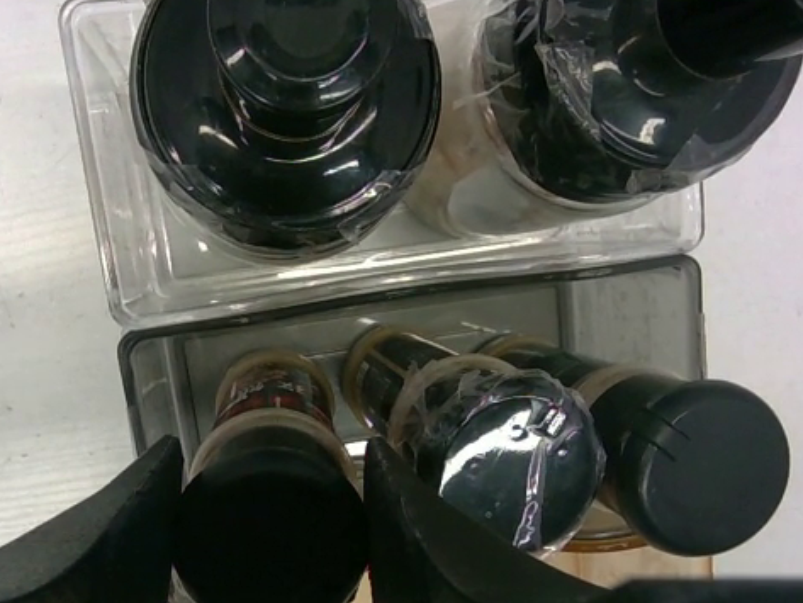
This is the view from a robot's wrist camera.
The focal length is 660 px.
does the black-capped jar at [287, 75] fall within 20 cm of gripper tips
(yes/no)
Yes
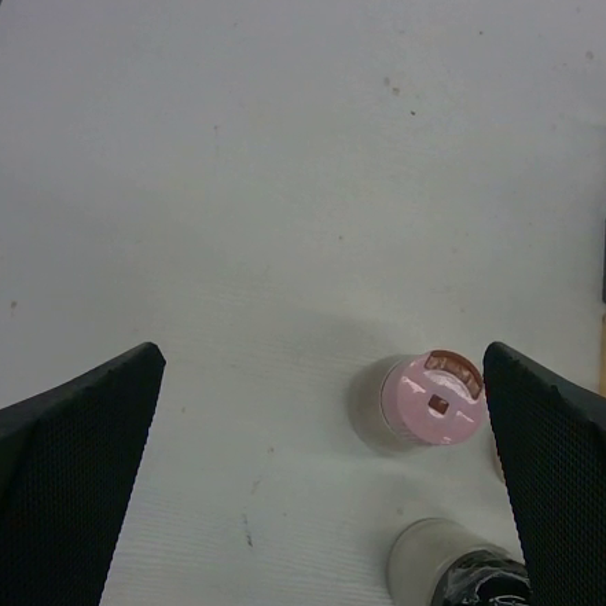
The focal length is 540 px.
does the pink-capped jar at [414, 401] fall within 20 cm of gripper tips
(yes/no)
Yes
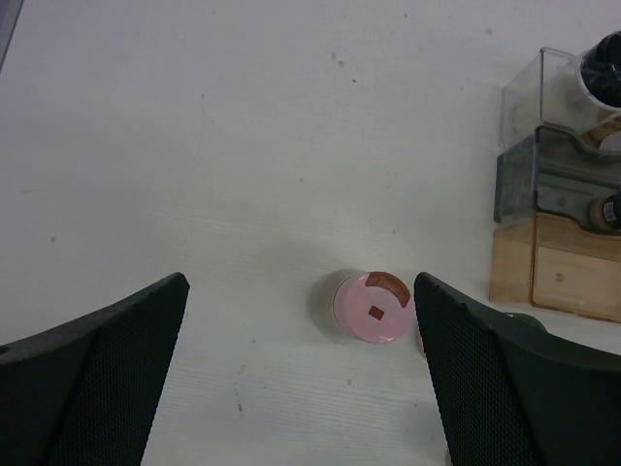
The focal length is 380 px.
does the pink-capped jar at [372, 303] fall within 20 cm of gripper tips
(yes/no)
Yes
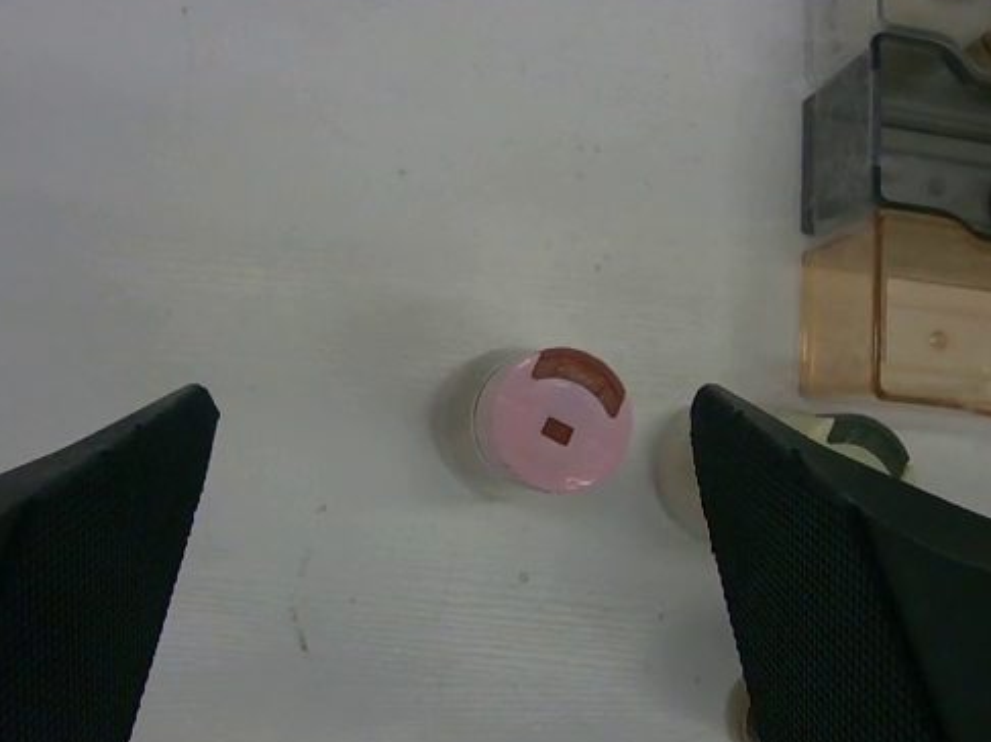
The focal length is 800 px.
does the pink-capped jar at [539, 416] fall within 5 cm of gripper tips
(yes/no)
No
